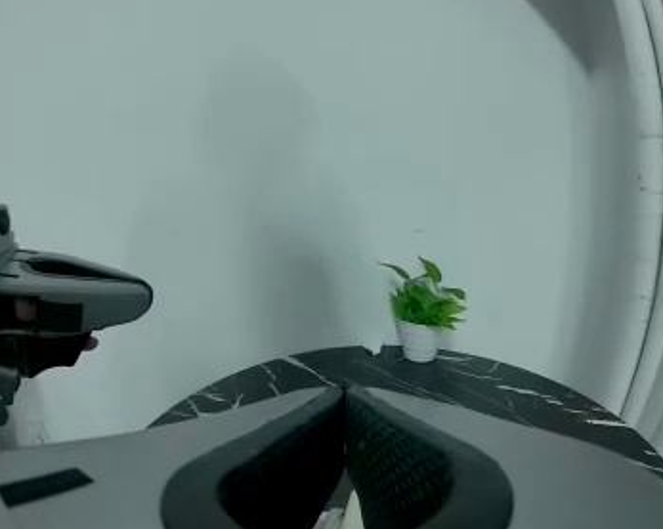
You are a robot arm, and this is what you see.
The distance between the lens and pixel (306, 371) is 23.4in.
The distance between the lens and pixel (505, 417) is 15.9in.
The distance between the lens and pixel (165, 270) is 24.5in.
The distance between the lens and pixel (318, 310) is 26.6in.
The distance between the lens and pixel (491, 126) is 24.9in.
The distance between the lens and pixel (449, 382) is 20.7in.
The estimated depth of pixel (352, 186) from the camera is 24.9in.
